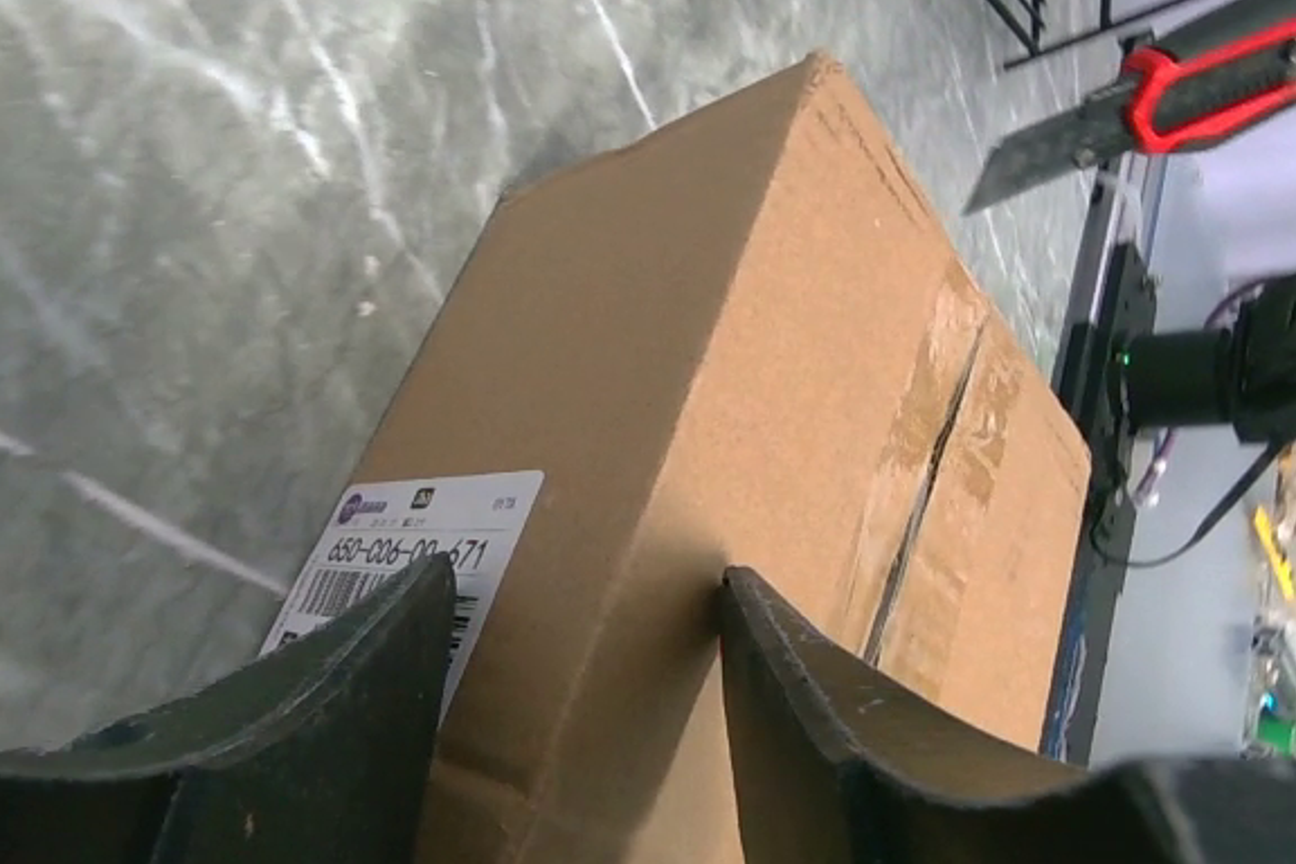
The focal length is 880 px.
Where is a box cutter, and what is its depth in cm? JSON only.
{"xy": [1263, 55], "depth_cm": 21.8}
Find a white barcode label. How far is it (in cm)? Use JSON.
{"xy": [469, 518], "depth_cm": 16.5}
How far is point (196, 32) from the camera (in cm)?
19.0
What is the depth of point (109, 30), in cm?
17.8
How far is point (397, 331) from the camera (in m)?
0.22
